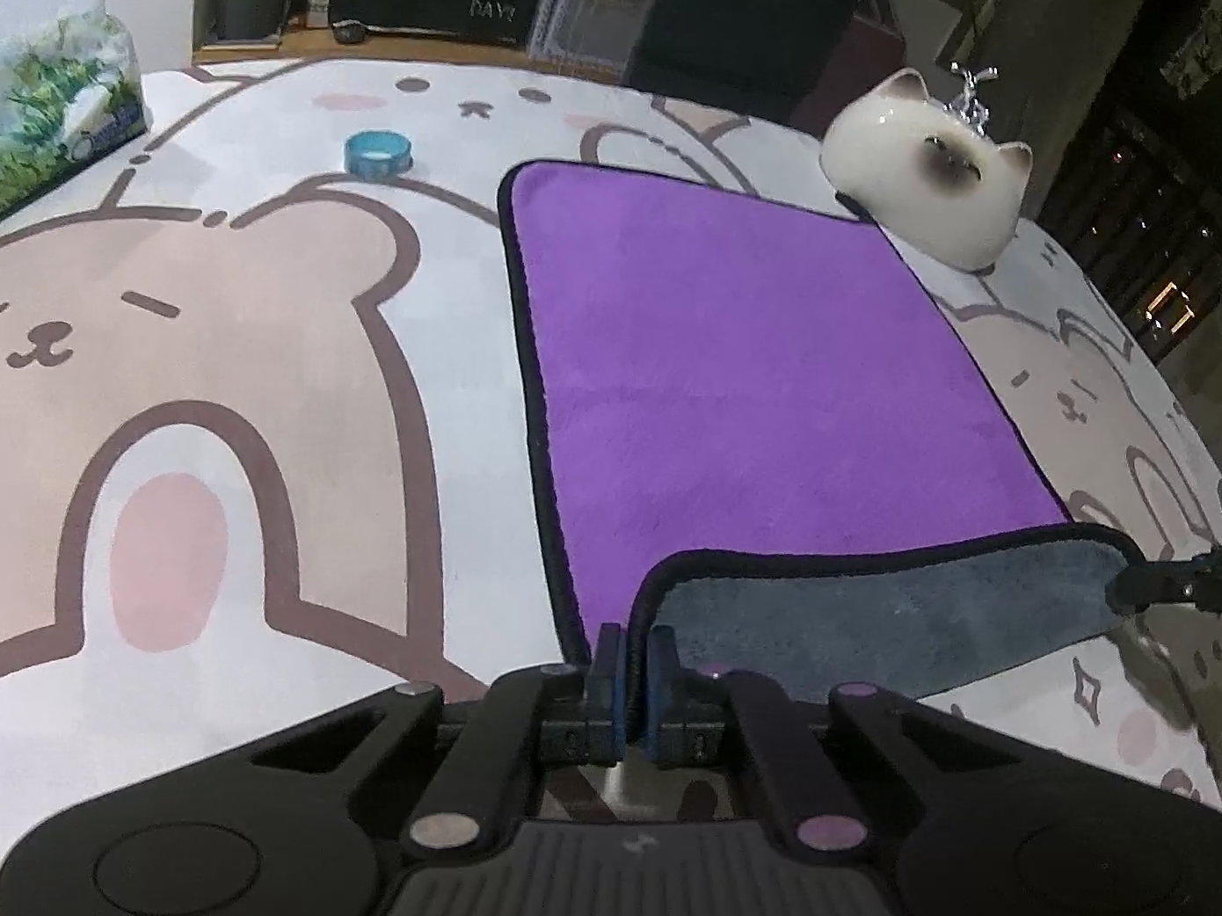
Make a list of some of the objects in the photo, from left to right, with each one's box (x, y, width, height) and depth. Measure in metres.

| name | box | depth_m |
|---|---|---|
| blue tape roll | [345, 131, 67, 49] | 0.300 |
| white cat tissue box | [821, 69, 211, 204] | 0.423 |

